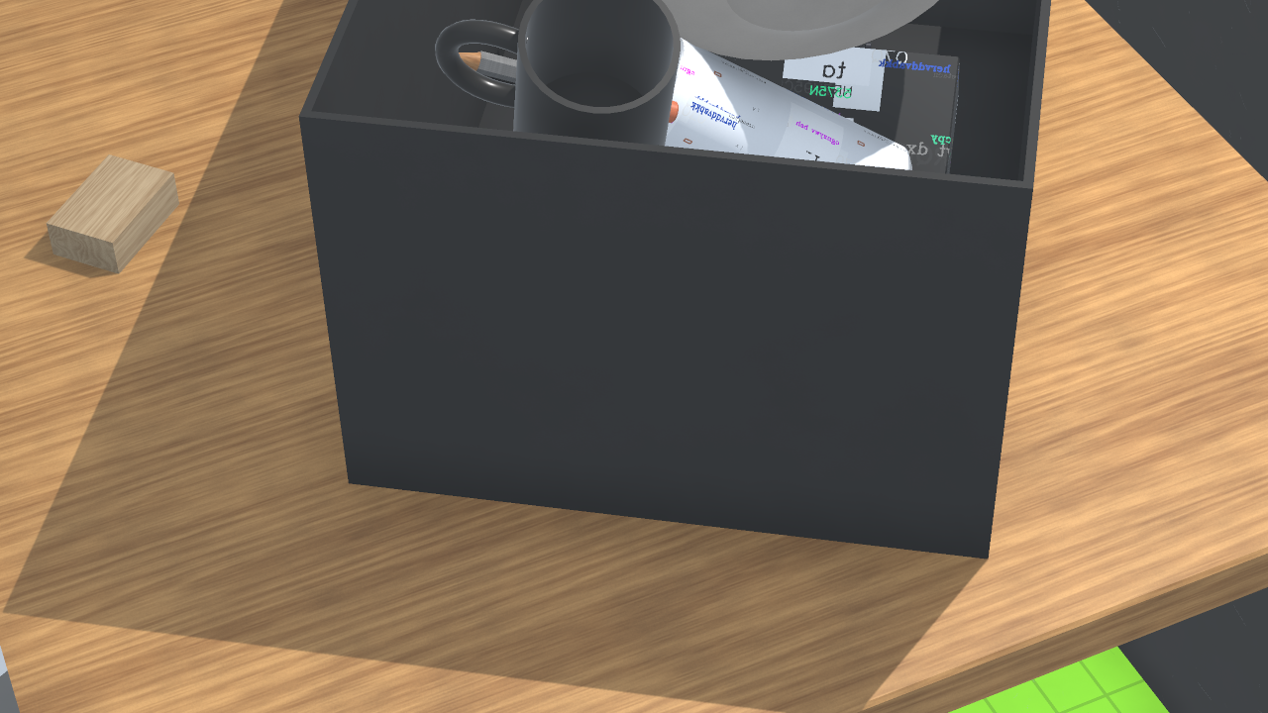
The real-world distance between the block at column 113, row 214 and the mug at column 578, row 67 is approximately 31 cm.
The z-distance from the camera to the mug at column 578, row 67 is 113 cm.
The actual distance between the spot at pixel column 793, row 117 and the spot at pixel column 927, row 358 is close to 16 cm.
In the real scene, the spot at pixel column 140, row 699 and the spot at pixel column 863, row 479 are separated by 33 cm, point to point.
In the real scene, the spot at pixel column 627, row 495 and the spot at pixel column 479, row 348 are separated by 11 cm, point to point.
